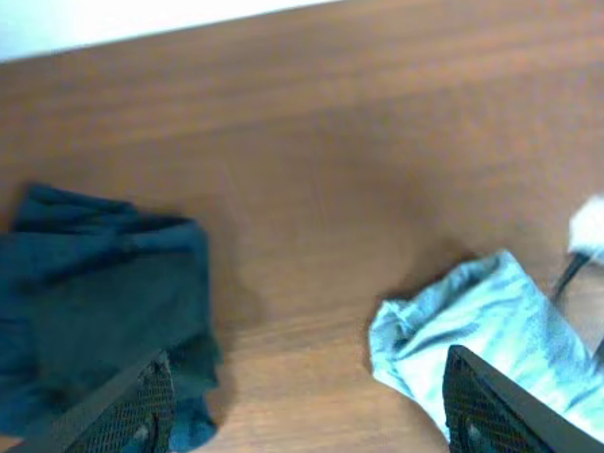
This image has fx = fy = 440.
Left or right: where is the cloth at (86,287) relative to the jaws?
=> left
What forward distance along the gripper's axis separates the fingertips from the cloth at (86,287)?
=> roughly 28.6 cm
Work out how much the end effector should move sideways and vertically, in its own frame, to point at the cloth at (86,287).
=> left 22.4 cm, then down 18.4 cm
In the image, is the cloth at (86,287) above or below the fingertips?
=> above
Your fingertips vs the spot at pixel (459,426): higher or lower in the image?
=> higher
